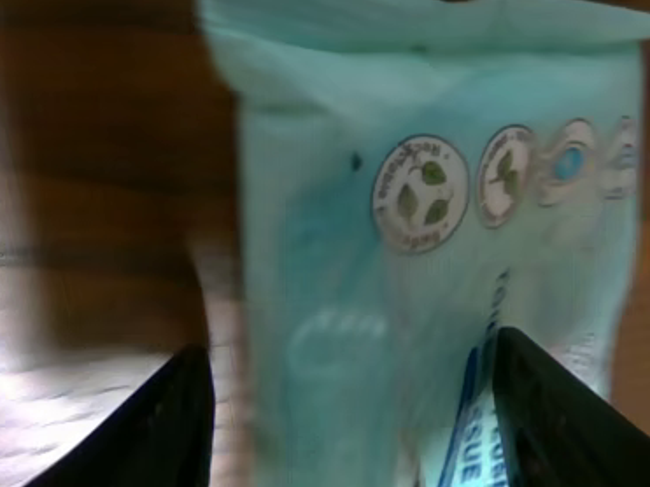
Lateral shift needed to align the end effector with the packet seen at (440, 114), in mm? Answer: From here, 18 millimetres to the right.
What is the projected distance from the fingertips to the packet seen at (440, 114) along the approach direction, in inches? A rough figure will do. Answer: Estimated 1 inch.
